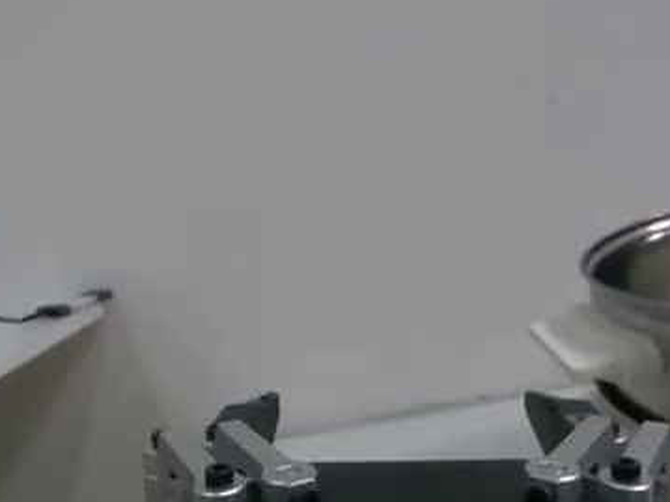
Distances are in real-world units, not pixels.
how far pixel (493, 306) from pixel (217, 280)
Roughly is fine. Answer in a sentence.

The segment joining pixel (493, 306) and pixel (217, 280) has a length of 0.32 m.

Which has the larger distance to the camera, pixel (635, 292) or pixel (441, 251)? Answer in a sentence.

Given pixel (635, 292) and pixel (441, 251), the farther one from the lens is pixel (441, 251).

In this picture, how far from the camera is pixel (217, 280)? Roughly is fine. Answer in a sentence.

The range from the camera to pixel (217, 280) is 0.73 m.

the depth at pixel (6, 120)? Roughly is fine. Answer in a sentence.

The photo places pixel (6, 120) at a depth of 0.72 m.

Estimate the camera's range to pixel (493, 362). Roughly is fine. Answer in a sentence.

From the lens, pixel (493, 362) is about 0.71 m away.

